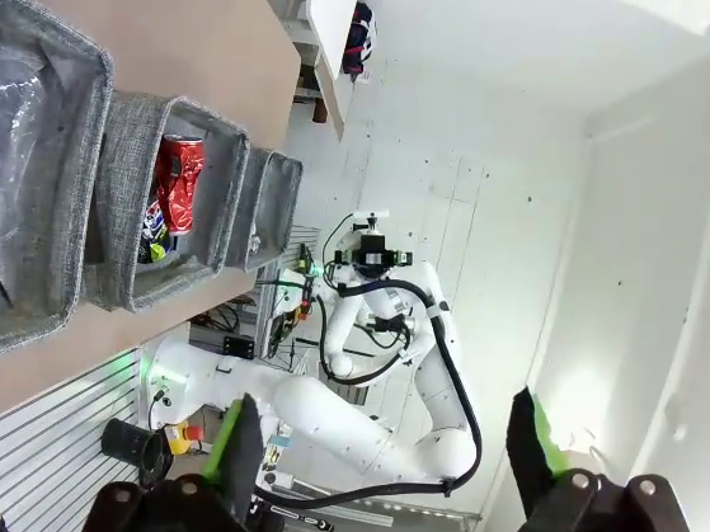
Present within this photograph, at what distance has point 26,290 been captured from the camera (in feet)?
1.05

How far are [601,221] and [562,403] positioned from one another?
136.6 cm

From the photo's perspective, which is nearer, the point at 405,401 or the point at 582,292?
the point at 582,292

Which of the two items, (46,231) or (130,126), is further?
(130,126)

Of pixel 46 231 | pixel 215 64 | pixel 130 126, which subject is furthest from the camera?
pixel 215 64

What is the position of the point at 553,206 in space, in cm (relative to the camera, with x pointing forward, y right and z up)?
(359.4, 165.5, 51.1)

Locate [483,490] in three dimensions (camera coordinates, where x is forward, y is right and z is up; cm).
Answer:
(377.4, 118.2, -206.3)

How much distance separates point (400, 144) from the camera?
12.015 ft

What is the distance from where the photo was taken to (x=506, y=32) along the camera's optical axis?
8.177ft

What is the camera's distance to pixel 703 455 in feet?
4.90

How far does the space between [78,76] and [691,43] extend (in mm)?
2684

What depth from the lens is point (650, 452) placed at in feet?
6.14

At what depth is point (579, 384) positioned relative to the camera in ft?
9.30

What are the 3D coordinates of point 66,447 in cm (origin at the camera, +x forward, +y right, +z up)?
(62.5, -48.8, -30.0)

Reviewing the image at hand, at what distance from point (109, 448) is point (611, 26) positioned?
2760mm

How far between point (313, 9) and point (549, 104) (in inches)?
120.63

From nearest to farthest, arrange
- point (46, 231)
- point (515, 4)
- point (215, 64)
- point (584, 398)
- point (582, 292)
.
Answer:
point (46, 231), point (215, 64), point (515, 4), point (584, 398), point (582, 292)

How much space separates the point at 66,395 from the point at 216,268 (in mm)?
335

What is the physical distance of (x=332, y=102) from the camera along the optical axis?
234.4 cm

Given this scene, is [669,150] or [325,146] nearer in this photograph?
[669,150]

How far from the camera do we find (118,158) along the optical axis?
379 mm

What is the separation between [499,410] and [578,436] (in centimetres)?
110.9

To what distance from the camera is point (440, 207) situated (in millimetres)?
3686
